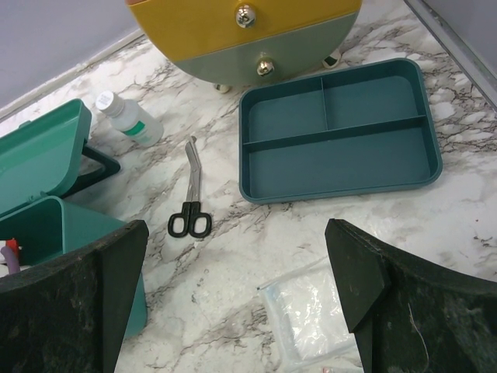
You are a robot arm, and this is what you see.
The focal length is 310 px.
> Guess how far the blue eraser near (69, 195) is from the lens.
I can't answer that: there isn't a blue eraser in the photo.
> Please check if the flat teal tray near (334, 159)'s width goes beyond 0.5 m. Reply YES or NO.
NO
